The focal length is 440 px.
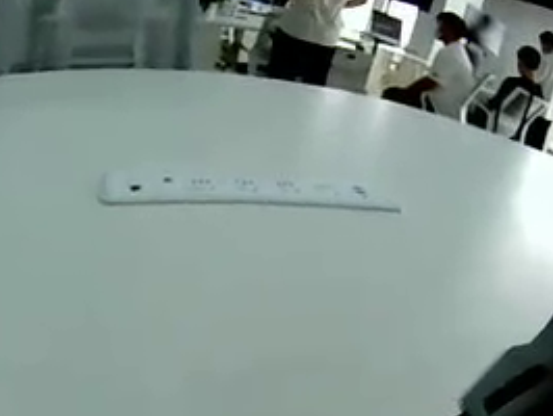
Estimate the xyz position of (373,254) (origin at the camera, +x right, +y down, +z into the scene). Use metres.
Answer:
(0.079, 0.037, 0.354)

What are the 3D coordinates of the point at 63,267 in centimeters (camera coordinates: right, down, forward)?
(-13.8, 3.2, 26.2)

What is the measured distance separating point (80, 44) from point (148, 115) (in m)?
0.476

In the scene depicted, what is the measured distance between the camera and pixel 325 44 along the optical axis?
2745 mm

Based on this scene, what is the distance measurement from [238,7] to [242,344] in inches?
161.70

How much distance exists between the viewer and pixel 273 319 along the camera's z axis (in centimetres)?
25.9

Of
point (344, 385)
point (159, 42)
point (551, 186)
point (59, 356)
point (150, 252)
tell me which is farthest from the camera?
point (159, 42)

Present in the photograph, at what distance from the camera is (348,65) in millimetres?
3437

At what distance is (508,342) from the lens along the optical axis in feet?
0.961

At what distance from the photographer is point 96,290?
0.249 m

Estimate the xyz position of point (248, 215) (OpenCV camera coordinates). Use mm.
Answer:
(-23, 6, 368)

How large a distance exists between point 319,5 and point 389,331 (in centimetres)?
272.0

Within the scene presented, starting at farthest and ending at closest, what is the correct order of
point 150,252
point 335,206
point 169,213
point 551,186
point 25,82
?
point 551,186 → point 25,82 → point 335,206 → point 169,213 → point 150,252

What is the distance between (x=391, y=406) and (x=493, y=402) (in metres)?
0.088

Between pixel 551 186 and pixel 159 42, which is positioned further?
pixel 159 42

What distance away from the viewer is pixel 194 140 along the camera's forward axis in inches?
19.80

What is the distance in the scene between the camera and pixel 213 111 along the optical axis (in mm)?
623

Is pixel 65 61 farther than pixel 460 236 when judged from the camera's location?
Yes

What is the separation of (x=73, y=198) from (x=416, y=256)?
29.4 cm

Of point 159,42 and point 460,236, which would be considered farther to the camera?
point 159,42

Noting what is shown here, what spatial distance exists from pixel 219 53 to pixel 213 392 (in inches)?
153.32

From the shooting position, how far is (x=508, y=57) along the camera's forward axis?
471.0 cm

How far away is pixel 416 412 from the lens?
21.4cm
